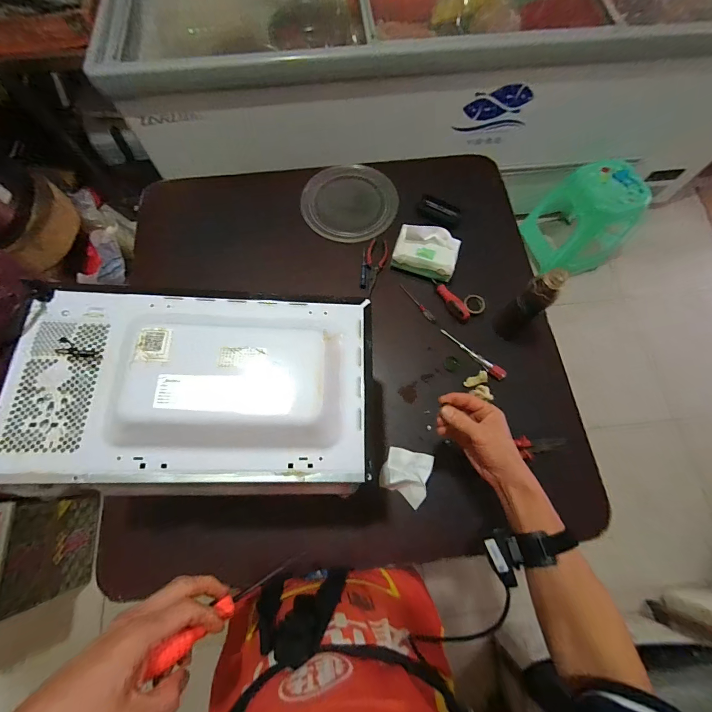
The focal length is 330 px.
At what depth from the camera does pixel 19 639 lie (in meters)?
1.001

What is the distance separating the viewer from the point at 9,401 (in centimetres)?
37.3

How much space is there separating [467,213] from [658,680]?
151.4cm

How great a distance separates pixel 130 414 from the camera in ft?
1.182

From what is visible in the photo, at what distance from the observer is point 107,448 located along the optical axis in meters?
0.365

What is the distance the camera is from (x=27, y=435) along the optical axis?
0.364 metres

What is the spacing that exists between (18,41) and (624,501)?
3057 mm

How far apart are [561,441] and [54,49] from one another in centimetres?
206.0

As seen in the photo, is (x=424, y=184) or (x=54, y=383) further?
(x=424, y=184)

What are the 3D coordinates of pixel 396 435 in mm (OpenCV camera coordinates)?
(83, 163, 678)

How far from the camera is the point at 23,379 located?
0.383 metres

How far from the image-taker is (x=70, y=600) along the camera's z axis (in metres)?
1.129

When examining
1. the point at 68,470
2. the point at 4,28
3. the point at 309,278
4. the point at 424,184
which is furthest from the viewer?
the point at 4,28

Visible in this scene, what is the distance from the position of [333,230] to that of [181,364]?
595 millimetres

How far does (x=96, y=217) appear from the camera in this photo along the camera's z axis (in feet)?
4.593

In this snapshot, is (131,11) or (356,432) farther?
(131,11)

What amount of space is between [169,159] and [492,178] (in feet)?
3.786

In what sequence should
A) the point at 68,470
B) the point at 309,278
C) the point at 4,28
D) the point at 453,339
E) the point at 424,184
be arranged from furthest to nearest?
1. the point at 4,28
2. the point at 424,184
3. the point at 309,278
4. the point at 453,339
5. the point at 68,470

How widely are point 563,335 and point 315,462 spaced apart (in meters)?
1.715

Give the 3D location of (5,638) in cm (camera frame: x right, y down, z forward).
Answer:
(-102.2, 82.6, 97.0)

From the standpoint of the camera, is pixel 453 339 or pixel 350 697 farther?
pixel 453 339

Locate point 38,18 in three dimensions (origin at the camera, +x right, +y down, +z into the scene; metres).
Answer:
(-1.112, -1.180, 1.162)

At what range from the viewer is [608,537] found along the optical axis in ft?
4.982
